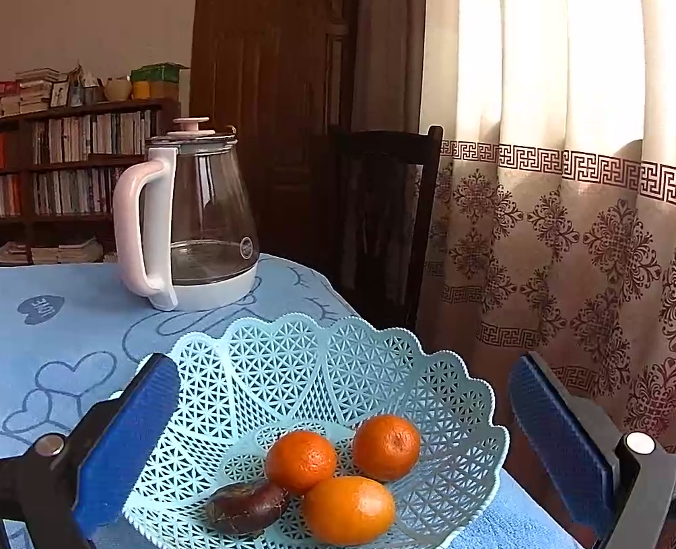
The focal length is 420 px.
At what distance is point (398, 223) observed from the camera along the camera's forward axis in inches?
51.32

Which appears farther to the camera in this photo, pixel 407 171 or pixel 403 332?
pixel 407 171

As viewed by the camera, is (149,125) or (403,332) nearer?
(403,332)

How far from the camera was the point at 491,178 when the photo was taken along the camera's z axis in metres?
1.01

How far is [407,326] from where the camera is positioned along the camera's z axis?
125.2 cm

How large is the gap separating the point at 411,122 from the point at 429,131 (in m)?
0.46

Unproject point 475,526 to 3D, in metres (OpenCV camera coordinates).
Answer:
(0.073, 0.139, 0.186)

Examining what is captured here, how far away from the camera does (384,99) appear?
60.81 inches

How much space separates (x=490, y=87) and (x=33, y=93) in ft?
6.50

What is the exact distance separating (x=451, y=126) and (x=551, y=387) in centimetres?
115.4

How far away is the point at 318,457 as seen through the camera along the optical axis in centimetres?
20.0

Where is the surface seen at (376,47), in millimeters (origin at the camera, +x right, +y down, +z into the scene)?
(153, -911, 1485)

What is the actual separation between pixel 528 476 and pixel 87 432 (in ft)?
3.02

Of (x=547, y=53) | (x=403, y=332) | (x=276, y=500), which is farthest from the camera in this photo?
(x=547, y=53)

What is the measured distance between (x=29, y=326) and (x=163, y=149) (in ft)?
0.79

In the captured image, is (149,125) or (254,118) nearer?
(149,125)

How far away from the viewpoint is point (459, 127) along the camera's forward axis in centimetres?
102.2

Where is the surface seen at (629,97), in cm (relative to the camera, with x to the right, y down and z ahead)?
(48.0, -28.0, 50.8)

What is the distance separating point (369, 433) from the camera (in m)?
0.22

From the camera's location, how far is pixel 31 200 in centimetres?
165.9

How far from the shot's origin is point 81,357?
12.27 inches

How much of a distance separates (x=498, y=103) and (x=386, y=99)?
0.70m

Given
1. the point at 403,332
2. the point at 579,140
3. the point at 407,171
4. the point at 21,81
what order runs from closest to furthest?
the point at 403,332
the point at 579,140
the point at 407,171
the point at 21,81
